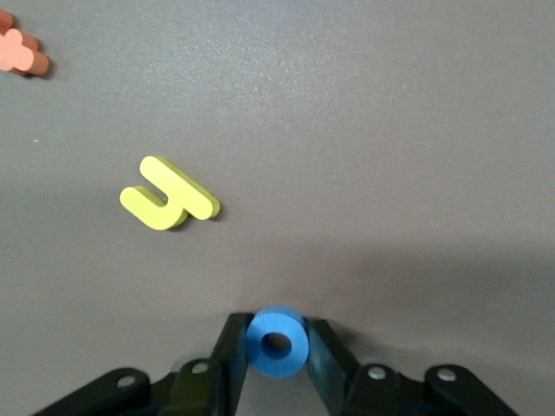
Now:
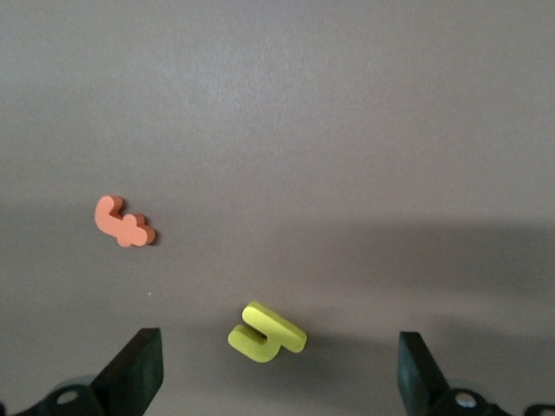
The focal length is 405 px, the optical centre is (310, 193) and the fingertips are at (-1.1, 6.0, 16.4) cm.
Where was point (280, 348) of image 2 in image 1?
[183, 212]
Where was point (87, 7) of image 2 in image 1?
out of view
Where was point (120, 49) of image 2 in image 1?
out of view
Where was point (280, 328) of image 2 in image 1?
[186, 188]
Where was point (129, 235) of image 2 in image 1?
[12, 55]
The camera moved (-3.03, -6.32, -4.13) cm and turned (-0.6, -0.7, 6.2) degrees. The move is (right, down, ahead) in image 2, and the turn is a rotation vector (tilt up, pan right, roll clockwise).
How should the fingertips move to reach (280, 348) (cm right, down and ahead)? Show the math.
Same point in image 1: (183, 212)
Lens distortion: small
With the camera's turn undone = (183, 212) rotated by (0.6, 0.7, -6.2) degrees = (191, 221)
Disparity in y = 221 − 348 = -127 px
Pixels from centre = 221 − 193 = 28 px
Depth = (focal length × move down − pixels from centre × move ahead) / disparity = (405 × (-6.32) − 28 × (-4.13)) / (-127) = (-2559.6 − (-115.64)) / (-127) = -2443.96 / (-127) = 19.2 cm
Right of the camera = (x − centre x) × depth / focal length = (280 − 310) × 19.2 / 405 = -1.4 cm
Down from the camera = (y − centre y) × depth / focal length = (348 − 193) × 19.2 / 405 = 7.3 cm
Offset = (right, down, depth) − fingertips = (-1.4, 7.3, 19.2) − (-1.1, 6.0, 16.4) = (-0.3, 1.3, 2.8) cm
Would closing now pinch that exact spot? no
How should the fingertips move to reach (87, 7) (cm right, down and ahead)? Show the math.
Same point in image 1: out of view, so can't triangulate
Estimated depth ≈ 20.1 cm
Right of the camera = (x − centre x) × depth / focal length = (87 − 310) × 20.1 / 405 = -11.1 cm
Down from the camera = (y − centre y) × depth / focal length = (7 − 193) × 20.1 / 405 = -9.2 cm
Offset = (right, down, depth) − fingertips = (-11.1, -9.2, 20.1) − (-1.1, 6.0, 16.4) = (-10.0, -15.2, 3.7) cm
Would closing now pinch that exact spot? no
